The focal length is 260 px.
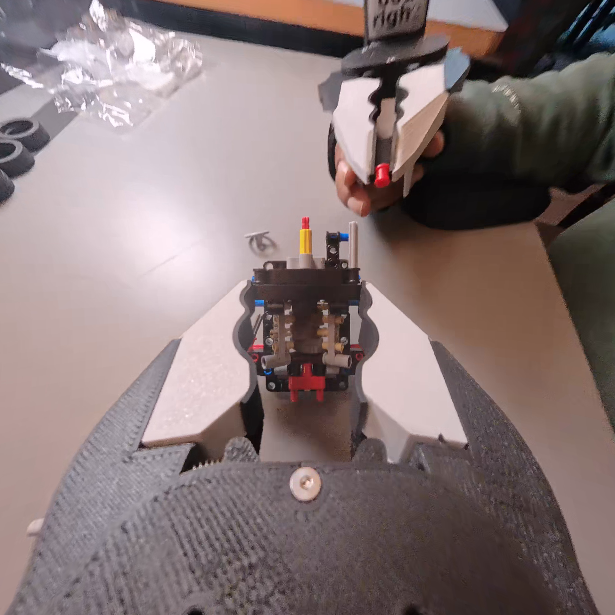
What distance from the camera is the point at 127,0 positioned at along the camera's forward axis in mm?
448

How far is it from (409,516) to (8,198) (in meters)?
0.397

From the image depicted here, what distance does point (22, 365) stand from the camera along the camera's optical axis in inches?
7.15

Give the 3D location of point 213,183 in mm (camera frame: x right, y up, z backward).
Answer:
(-104, 137, -286)

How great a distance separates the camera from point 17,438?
0.161 m

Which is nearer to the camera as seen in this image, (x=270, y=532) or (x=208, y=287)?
(x=270, y=532)

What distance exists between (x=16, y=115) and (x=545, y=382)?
2.052ft

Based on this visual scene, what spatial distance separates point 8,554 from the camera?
137 millimetres

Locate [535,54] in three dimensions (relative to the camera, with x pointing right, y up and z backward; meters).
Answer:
(0.566, 0.630, -0.642)

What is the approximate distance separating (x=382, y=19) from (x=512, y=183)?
0.219 metres

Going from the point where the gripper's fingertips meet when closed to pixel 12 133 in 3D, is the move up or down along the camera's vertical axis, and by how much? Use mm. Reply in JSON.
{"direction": "up", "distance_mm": 179}

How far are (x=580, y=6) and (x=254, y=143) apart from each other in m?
0.892

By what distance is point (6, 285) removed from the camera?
20.8cm

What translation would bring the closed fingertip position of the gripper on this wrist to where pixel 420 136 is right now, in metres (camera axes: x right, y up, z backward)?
(0.058, 0.073, 0.020)

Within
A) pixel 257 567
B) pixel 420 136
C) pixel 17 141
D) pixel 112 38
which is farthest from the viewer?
pixel 112 38

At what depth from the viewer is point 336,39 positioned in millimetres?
448

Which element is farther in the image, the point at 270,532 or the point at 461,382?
the point at 461,382

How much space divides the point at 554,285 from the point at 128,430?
351mm

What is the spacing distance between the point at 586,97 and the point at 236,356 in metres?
0.408

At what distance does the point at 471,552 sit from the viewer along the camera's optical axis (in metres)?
0.042

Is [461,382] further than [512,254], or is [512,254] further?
[512,254]

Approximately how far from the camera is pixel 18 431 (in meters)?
0.163

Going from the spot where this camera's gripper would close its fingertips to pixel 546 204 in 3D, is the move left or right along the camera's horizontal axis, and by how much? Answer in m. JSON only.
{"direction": "right", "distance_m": 0.276}

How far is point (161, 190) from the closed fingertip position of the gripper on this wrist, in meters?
0.225

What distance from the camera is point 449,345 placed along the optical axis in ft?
0.713

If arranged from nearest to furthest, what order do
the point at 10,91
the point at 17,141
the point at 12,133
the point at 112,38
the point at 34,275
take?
the point at 34,275 → the point at 17,141 → the point at 12,133 → the point at 10,91 → the point at 112,38

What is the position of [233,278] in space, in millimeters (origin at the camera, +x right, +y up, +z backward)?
(-66, 26, -231)
